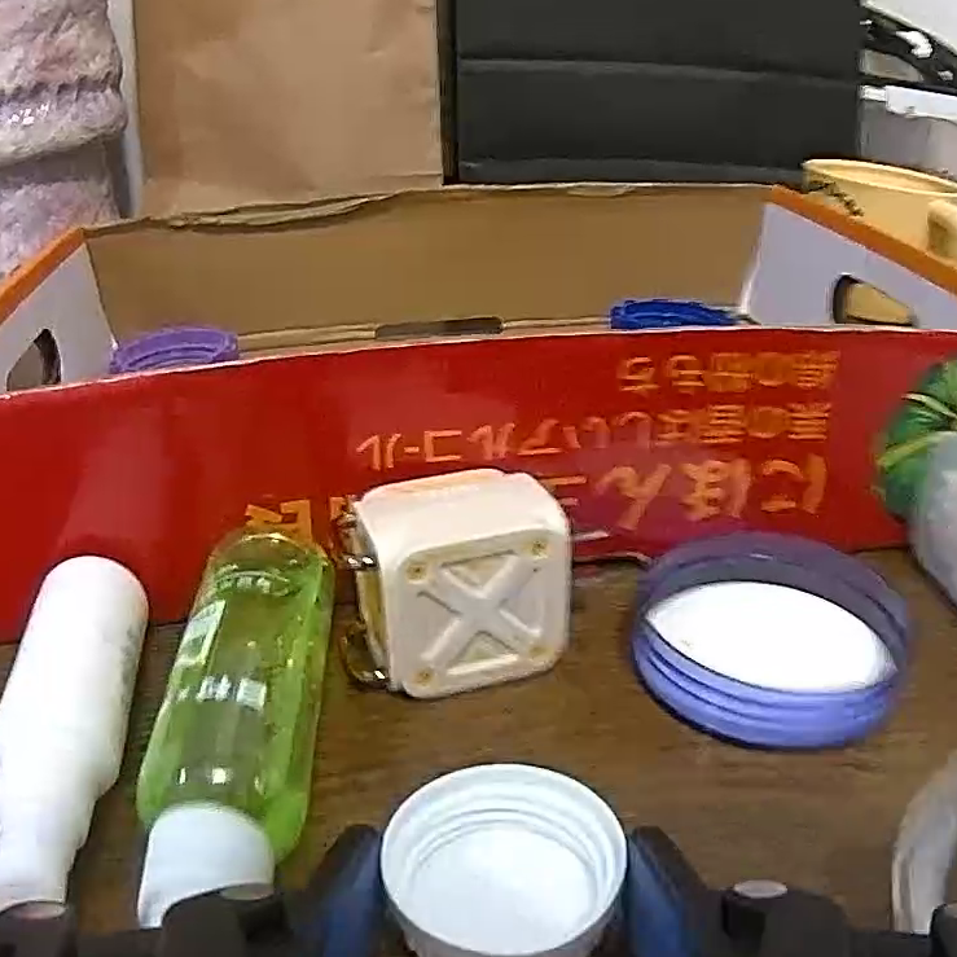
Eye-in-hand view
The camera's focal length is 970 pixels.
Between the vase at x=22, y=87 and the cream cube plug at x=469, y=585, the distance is 19 inches.
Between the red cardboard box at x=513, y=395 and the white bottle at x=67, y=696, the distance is 5 inches.
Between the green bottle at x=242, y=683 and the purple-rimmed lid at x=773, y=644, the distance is 5 inches.
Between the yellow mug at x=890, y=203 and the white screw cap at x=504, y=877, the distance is 17 inches.
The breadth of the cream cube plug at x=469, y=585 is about 2 inches.
